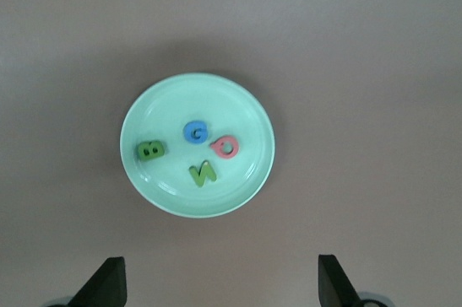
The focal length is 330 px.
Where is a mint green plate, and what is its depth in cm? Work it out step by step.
Pixel: (182, 99)
Opposite edges: (120, 145), (274, 145)
Apparent size = 274 − 120 = 154 px
Physical size ≈ 19.7 cm
Depth = focal length × physical size / apparent size = 330 × 19.7 / 154 = 42.2 cm
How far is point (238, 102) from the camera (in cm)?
42.3
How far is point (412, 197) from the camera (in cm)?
49.3
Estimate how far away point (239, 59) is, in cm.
41.2
